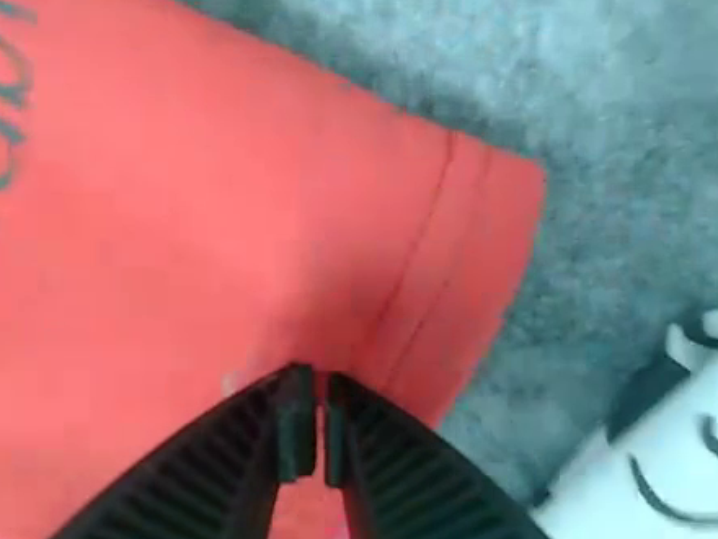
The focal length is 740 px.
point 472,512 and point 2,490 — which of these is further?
point 2,490

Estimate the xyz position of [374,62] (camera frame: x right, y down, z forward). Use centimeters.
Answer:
(0.3, -3.7, 13.2)

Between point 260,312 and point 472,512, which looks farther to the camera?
point 260,312

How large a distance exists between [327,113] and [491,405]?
0.070 meters

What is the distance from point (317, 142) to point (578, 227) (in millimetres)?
55

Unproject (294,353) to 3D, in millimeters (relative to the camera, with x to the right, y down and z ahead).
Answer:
(-12, 15, 134)

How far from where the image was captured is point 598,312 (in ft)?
0.485

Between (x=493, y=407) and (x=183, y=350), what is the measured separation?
0.209ft

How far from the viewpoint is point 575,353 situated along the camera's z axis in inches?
5.91

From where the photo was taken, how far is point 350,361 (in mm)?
136

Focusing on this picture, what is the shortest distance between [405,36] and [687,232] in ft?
0.217

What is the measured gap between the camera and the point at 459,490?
10.0 centimetres

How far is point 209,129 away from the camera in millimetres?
120

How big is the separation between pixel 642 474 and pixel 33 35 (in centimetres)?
13.1

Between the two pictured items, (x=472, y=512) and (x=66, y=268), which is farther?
(x=66, y=268)

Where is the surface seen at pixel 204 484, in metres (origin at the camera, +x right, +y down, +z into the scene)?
(-0.021, 0.029, 0.101)

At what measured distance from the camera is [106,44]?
0.116 m

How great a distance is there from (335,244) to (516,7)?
0.052 m

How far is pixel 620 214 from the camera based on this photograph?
143 millimetres

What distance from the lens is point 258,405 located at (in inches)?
4.77

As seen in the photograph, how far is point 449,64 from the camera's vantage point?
0.434ft
